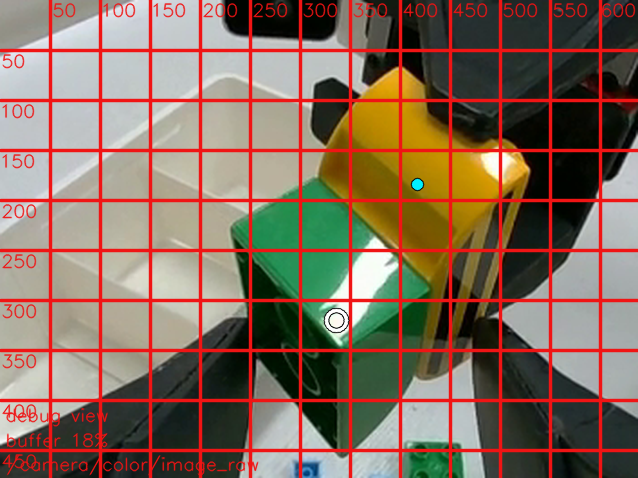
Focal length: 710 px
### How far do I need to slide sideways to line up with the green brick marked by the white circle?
4 mm left

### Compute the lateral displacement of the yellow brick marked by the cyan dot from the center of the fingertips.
8 mm right

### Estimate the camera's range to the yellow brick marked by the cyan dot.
114 mm

